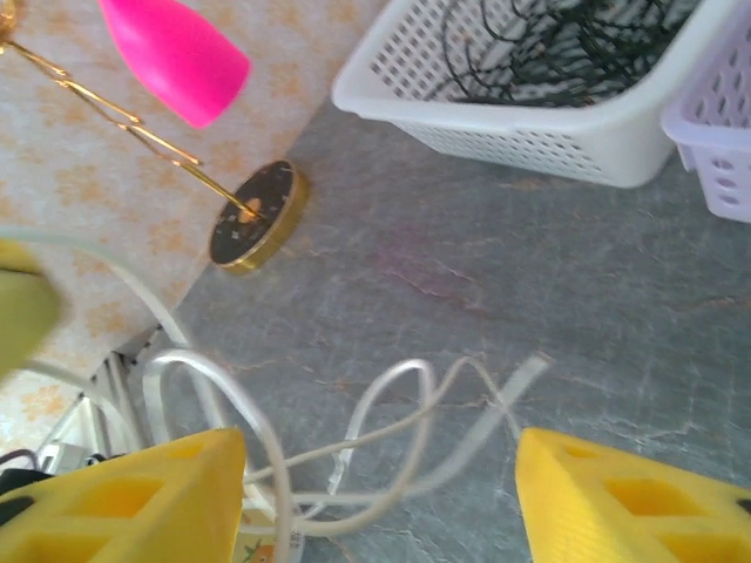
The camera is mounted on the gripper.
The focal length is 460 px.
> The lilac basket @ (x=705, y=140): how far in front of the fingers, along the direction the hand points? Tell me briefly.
About 12.4 centimetres along the axis.
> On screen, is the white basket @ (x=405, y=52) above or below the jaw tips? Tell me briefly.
In the picture, the white basket @ (x=405, y=52) is above the jaw tips.
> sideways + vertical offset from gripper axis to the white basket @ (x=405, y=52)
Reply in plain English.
2.1 centimetres right and 7.5 centimetres up to line up with the white basket @ (x=405, y=52).
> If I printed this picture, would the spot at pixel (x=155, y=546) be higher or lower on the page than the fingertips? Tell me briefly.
In the picture, the spot at pixel (x=155, y=546) appears lower than the fingertips.
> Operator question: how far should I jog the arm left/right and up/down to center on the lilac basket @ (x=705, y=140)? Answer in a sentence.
Correction is 13.3 centimetres right and 4.2 centimetres up.
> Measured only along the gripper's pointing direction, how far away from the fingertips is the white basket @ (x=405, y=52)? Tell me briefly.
36.8 centimetres along the approach axis.
